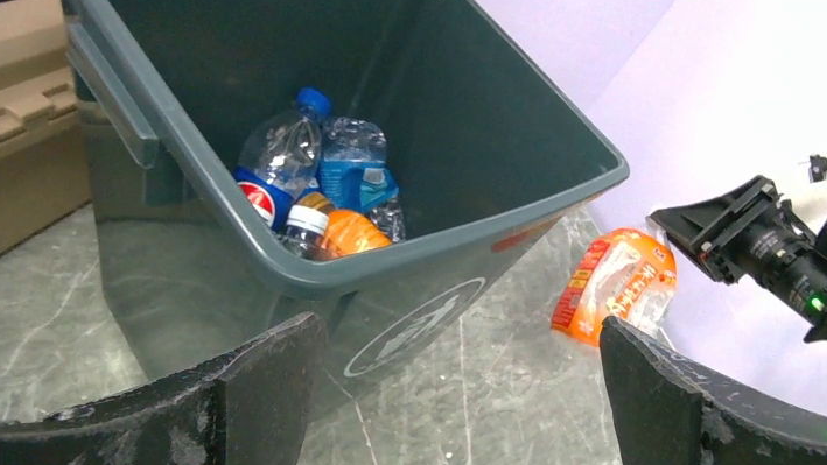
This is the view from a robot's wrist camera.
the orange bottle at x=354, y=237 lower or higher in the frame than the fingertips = higher
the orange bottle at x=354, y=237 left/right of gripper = left
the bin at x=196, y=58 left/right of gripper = left
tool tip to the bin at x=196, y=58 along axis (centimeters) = 26.5
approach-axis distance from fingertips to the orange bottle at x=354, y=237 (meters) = 0.226
